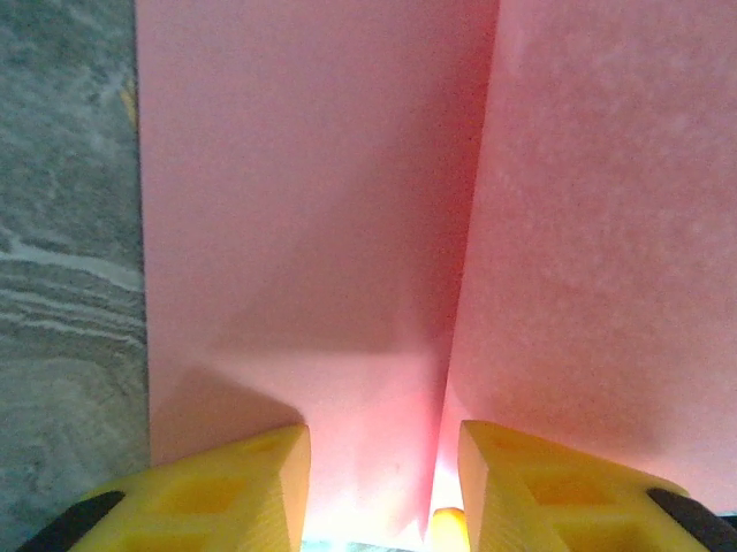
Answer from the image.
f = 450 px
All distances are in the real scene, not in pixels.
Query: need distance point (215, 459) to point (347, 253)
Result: About 40 mm.
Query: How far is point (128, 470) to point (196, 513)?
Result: About 13 mm.
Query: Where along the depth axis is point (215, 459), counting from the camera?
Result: About 73 mm.
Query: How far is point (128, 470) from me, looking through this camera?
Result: About 68 mm.
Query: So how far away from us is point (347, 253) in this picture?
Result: About 68 mm.
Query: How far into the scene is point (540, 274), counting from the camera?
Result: About 69 mm.
